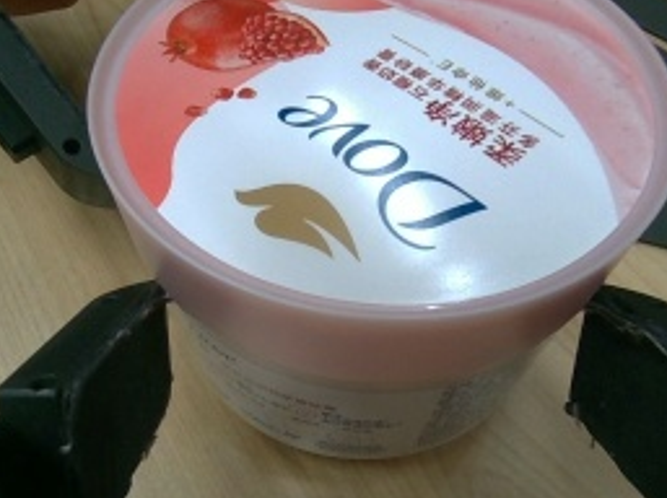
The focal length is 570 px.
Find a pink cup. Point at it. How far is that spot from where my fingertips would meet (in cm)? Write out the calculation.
Where the fingertips would meet: pixel (360, 323), depth ≈ 11.2 cm
Pink cup: pixel (390, 172), depth ≈ 7.2 cm
Forward = object depth − fingertip depth = 7.2 − 11.2 = -4.0 cm
Right of the fingertips ≈ 0.1 cm
Down from the fingertips ≈ -2.2 cm
Straight-line distance = √(forward² + right² + down²) = √((-4.0)² + 0.1² + (-2.2)²) = 4.6 cm
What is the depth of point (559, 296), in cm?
6.5
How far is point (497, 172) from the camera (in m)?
0.07
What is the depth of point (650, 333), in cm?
7.5
